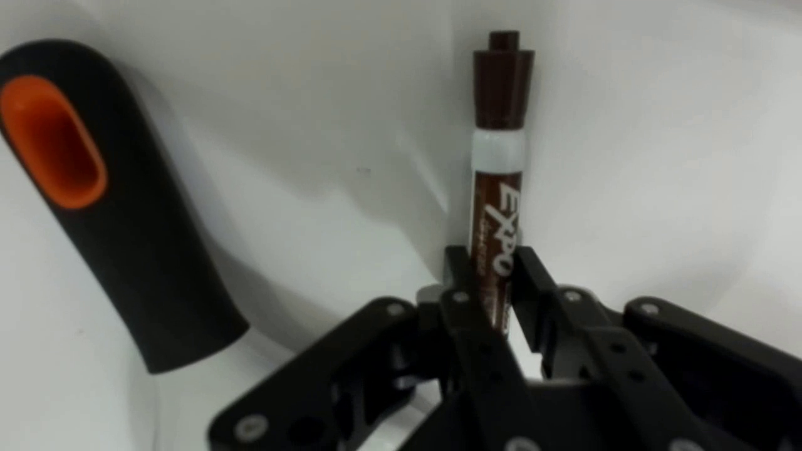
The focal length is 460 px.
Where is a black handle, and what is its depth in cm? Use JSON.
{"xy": [76, 133], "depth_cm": 13.6}
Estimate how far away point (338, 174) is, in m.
0.16
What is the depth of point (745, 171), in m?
0.17
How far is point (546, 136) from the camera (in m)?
0.16
